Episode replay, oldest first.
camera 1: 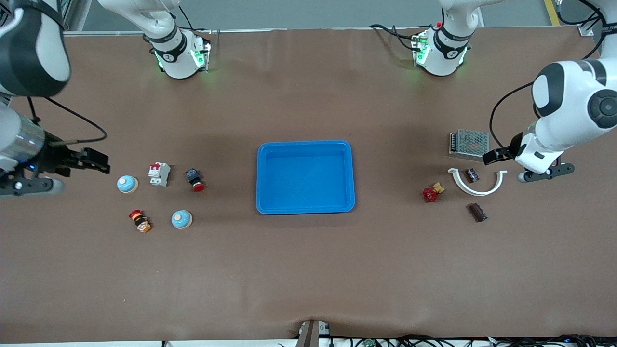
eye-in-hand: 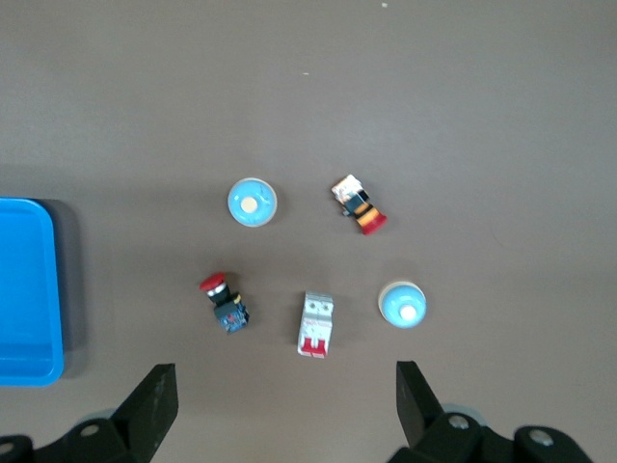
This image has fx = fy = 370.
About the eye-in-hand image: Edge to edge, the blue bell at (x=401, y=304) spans six centimetres.
